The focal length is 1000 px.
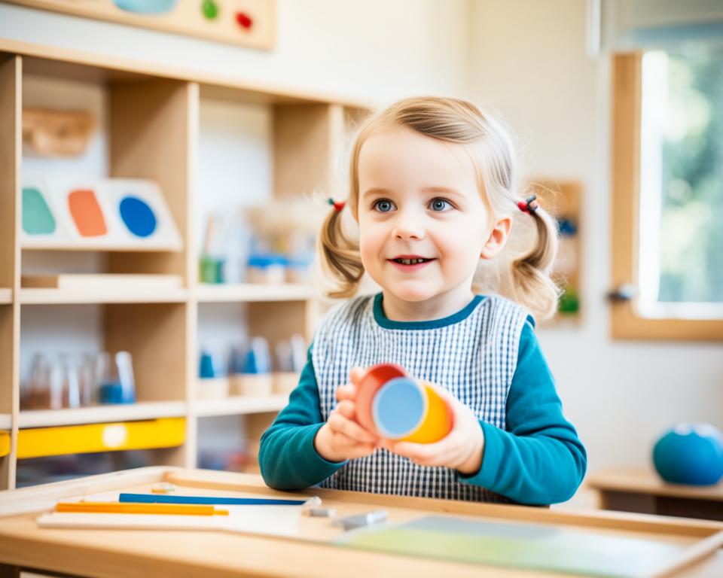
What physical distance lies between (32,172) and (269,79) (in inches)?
38.8

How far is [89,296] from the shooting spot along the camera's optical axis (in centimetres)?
232

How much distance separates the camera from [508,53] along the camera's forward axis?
3.91 meters

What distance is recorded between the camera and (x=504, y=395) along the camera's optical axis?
47.6 inches

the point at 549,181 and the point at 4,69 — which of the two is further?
the point at 549,181

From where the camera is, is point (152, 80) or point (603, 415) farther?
point (603, 415)

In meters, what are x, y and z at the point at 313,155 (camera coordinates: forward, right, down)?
(3.06, -0.15, -0.41)

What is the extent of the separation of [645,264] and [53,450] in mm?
2297

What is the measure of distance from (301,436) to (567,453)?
303 millimetres

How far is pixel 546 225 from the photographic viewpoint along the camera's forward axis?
1386 mm

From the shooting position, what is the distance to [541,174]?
3.81 meters

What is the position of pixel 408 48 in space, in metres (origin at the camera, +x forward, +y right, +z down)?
(3.72, 0.18, -0.90)

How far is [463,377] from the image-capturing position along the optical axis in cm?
124

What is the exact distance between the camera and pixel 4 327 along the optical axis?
2174mm

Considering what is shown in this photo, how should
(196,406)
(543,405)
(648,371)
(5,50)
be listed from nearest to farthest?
1. (543,405)
2. (5,50)
3. (196,406)
4. (648,371)

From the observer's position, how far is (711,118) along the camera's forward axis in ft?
11.9

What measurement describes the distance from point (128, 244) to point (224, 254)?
446 mm

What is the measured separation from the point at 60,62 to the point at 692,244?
92.4 inches

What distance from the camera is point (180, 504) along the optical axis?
3.31 ft

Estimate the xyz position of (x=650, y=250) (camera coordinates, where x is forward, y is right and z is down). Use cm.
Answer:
(369, 107, -14)

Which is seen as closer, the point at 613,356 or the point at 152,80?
the point at 152,80

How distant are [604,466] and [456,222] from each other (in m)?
2.63

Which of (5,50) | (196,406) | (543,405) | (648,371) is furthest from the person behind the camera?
(648,371)
